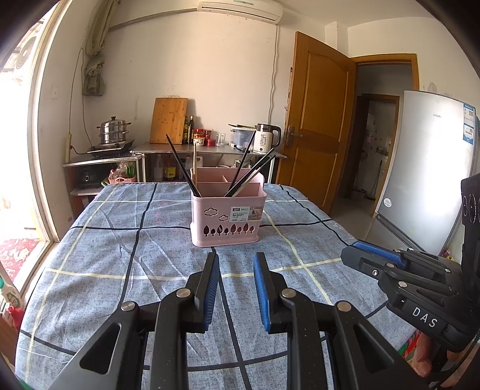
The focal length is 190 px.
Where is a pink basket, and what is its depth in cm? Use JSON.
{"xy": [217, 215], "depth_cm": 35.3}
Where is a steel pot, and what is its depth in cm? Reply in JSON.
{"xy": [114, 130], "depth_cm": 110.1}
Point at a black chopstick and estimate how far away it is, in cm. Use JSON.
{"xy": [194, 188], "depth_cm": 32.1}
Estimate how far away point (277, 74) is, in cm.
147.8
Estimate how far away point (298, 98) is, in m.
1.313
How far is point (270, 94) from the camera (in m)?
1.571
